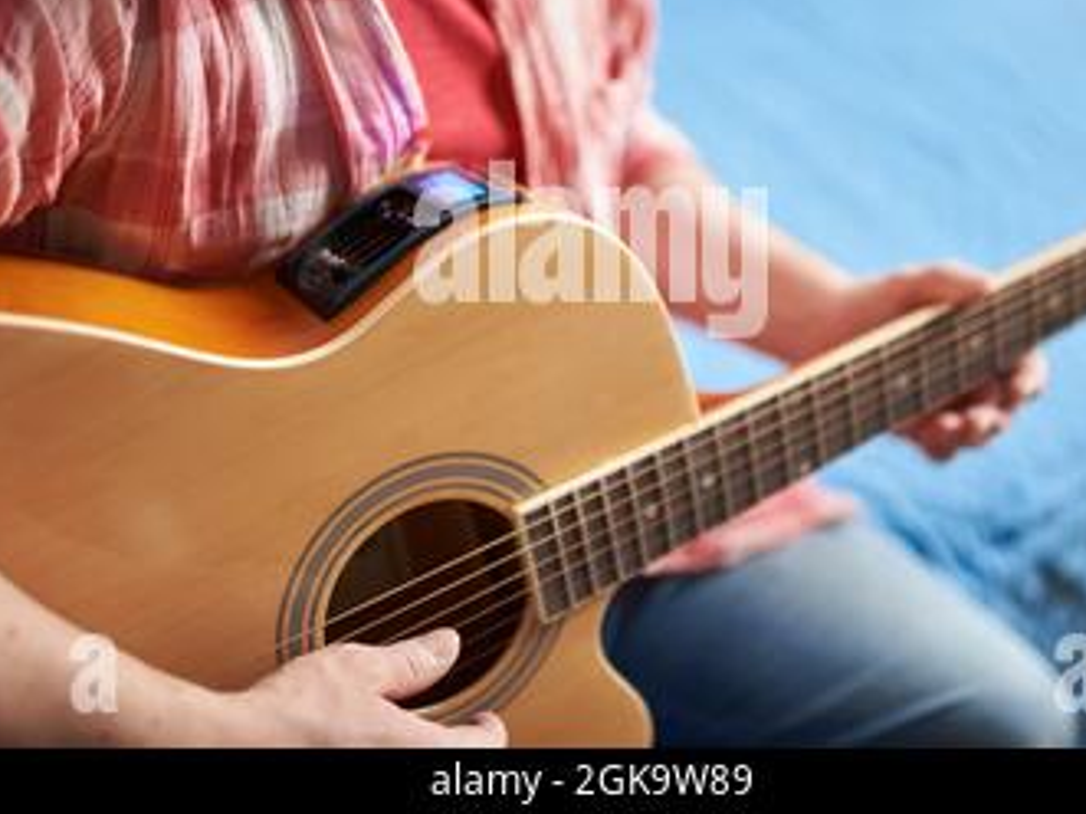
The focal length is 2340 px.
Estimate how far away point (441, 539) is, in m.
1.17
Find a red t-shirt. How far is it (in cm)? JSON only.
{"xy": [444, 34], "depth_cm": 118.0}
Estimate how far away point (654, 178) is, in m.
1.38
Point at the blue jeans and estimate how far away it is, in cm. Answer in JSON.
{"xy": [828, 654], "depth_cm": 132.9}
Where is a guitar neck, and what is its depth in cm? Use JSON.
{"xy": [857, 395], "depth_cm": 127.2}
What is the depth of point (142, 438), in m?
1.05
